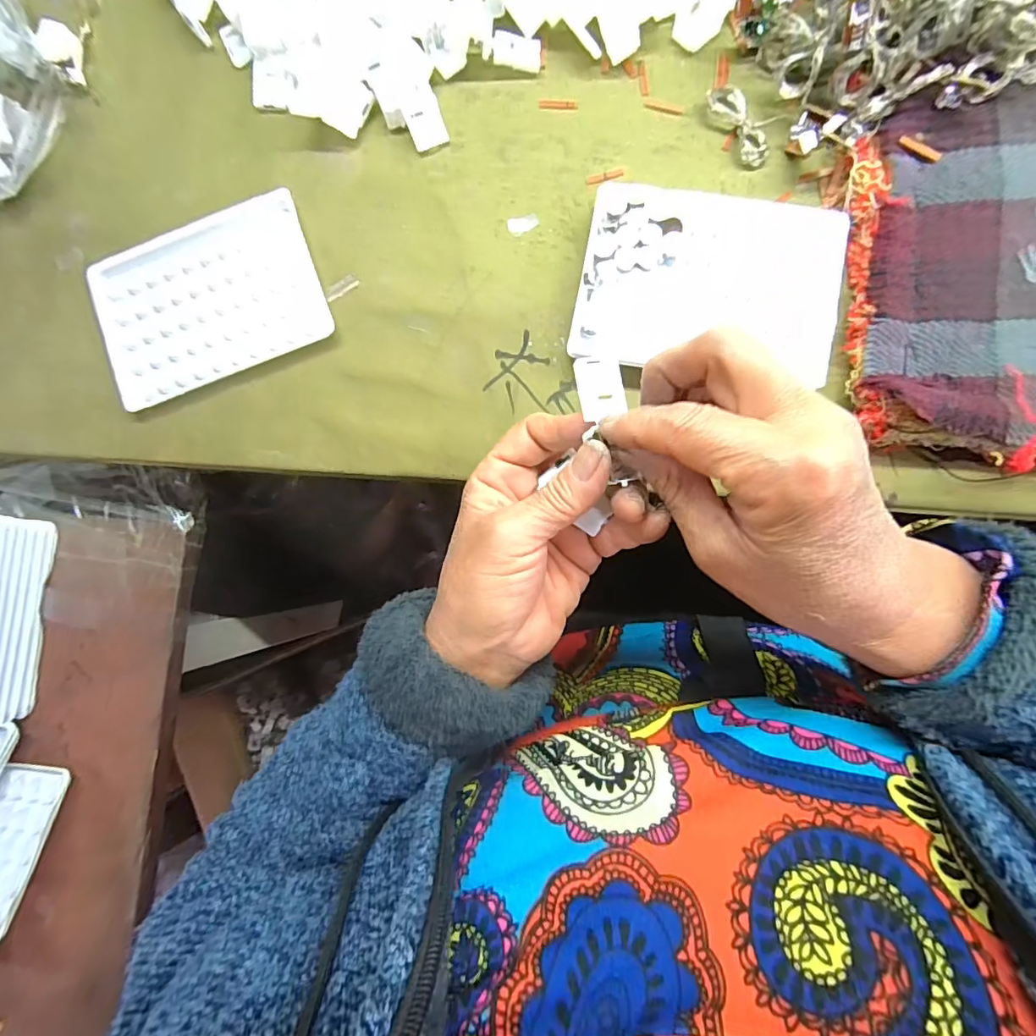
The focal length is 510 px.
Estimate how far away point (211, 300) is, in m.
0.292
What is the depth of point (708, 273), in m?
0.263
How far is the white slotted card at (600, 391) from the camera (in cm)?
22.1
